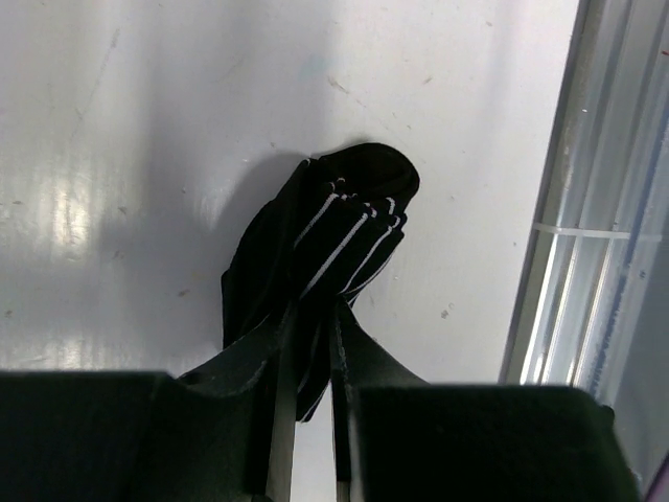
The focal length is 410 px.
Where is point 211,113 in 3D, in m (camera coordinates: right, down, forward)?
(-0.041, -0.047, 0.136)

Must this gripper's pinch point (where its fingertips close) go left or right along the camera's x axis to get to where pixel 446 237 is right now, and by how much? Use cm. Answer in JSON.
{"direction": "right", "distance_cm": 5.8}

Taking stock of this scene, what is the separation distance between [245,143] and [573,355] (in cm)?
22.1

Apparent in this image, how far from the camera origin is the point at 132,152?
129 millimetres

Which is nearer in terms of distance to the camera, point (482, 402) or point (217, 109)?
point (482, 402)

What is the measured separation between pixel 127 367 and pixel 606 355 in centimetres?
26.5

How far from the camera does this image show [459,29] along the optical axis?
16.7cm

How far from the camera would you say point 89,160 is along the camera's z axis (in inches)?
4.93

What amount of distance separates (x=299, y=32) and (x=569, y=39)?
0.135 metres

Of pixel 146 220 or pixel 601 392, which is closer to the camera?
pixel 146 220

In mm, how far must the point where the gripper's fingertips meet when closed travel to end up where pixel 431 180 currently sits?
74

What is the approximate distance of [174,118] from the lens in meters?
0.132

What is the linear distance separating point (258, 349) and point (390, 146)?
106 millimetres

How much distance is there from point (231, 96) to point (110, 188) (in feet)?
0.163

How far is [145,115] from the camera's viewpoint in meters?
0.129

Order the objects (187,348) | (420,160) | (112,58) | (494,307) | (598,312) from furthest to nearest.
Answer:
1. (598,312)
2. (494,307)
3. (420,160)
4. (187,348)
5. (112,58)

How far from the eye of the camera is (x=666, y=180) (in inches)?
9.30

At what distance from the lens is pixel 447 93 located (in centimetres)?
17.1

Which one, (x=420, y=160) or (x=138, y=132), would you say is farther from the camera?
(x=420, y=160)

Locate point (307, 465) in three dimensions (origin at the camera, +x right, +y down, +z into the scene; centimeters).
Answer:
(-1.1, 9.5, 18.3)

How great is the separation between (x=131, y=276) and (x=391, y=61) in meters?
0.124

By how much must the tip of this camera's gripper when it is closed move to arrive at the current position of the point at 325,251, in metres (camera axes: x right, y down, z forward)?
(0.004, -0.018, -0.018)

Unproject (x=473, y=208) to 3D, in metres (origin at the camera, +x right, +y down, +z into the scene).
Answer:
(0.065, -0.021, 0.189)

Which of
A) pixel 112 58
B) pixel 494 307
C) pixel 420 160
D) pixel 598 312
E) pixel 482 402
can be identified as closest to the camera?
pixel 482 402

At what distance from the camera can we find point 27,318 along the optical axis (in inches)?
5.01

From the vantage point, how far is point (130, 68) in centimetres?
12.4

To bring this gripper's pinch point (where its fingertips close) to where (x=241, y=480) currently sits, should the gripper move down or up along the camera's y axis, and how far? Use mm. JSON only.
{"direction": "down", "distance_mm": 19}
